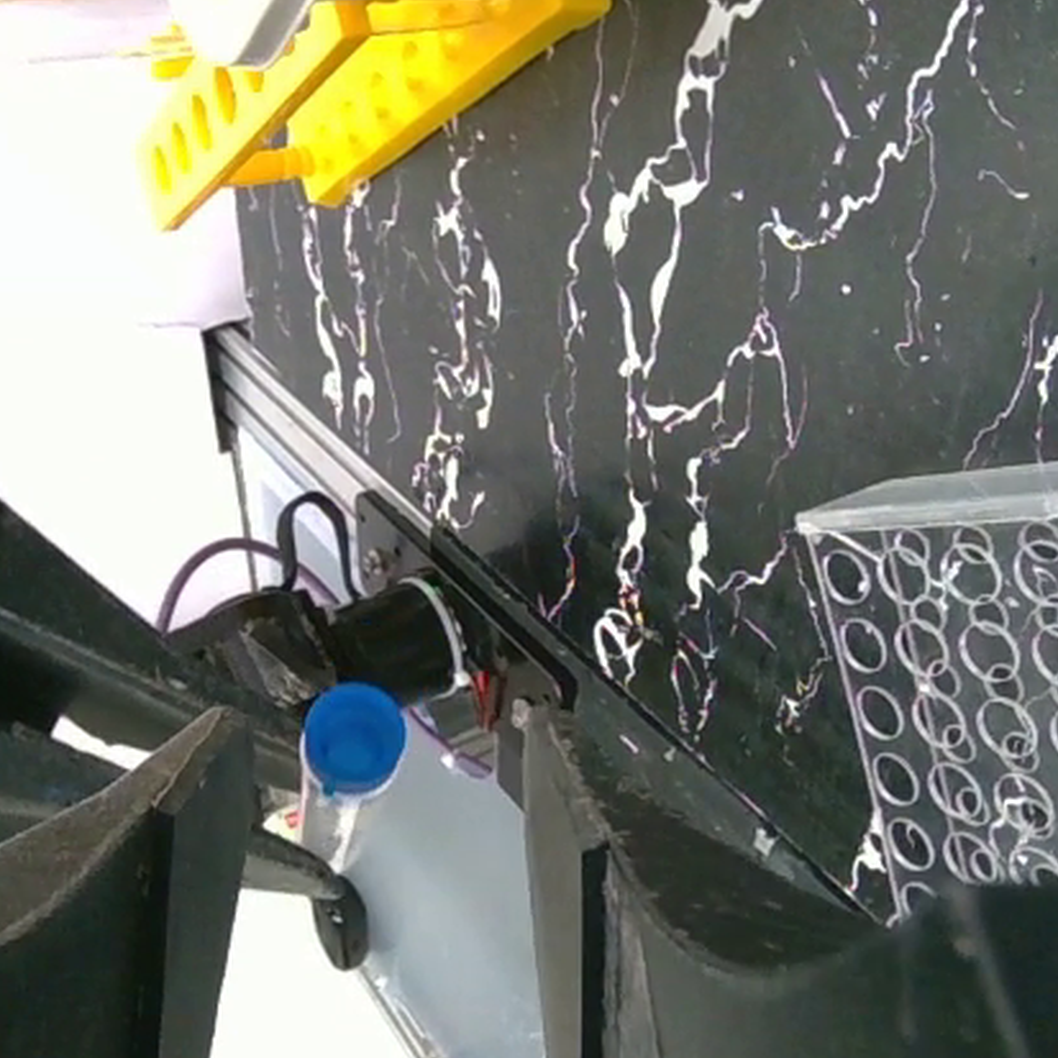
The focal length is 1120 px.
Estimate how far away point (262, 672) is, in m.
0.505
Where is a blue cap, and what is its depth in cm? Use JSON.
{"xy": [352, 726], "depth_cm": 14.2}
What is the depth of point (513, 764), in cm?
57.6
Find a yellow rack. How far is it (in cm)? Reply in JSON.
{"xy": [359, 98], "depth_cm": 45.9}
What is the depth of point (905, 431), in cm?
29.5
